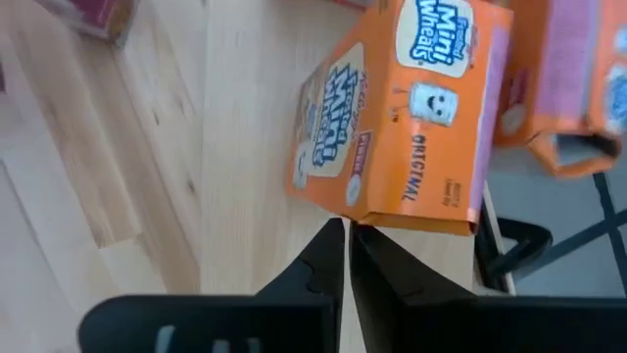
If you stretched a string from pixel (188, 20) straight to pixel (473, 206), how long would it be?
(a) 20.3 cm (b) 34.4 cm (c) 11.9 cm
b
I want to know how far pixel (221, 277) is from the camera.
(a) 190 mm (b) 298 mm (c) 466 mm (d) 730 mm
a
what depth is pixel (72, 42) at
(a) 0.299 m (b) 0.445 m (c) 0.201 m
a
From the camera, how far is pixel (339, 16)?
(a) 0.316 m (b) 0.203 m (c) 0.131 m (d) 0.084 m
b
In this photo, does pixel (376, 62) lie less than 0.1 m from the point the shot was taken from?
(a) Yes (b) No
a
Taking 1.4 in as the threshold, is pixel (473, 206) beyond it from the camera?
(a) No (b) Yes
b
